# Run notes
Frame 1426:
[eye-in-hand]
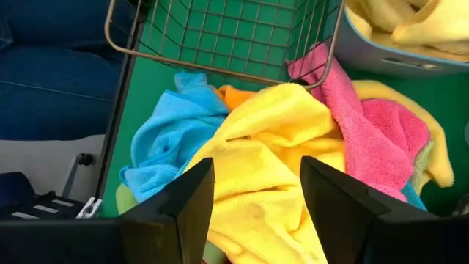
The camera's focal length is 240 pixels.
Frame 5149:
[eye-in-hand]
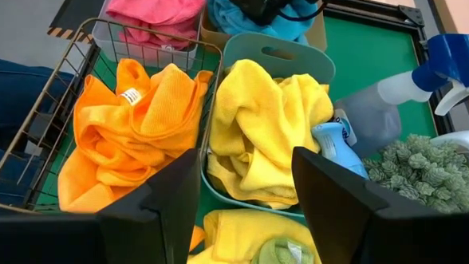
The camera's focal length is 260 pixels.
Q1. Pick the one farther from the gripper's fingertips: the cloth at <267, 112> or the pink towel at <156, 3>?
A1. pink towel

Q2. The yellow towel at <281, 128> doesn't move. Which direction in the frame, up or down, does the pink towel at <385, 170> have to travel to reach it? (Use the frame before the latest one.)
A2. up

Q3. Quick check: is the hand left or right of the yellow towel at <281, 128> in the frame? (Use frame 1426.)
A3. left

